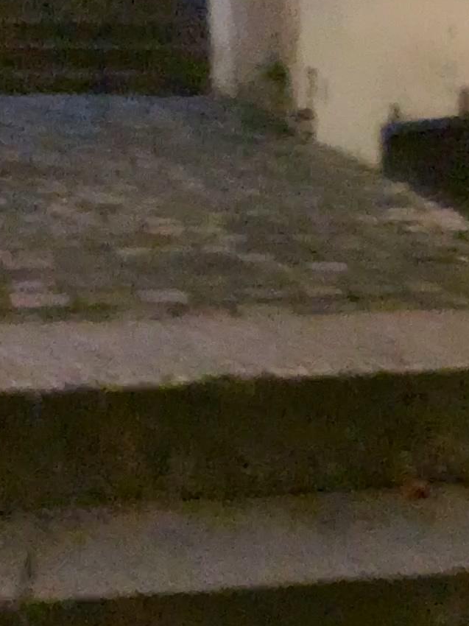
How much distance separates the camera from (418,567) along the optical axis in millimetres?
1293

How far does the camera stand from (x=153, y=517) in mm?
1438

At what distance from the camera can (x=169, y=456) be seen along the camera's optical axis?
1523 millimetres

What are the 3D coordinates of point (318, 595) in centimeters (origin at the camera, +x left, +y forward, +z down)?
(-9, 129, 31)

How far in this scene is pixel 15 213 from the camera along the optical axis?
273 cm

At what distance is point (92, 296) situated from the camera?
6.35 ft

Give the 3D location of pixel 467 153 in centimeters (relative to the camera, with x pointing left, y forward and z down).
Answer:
(-55, 277, -38)

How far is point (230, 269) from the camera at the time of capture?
2.15 metres

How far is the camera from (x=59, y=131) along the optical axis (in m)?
4.28

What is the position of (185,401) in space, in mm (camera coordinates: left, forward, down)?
(62, 1541, 115)

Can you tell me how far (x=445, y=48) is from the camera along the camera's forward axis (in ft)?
9.43

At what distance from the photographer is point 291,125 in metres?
4.37
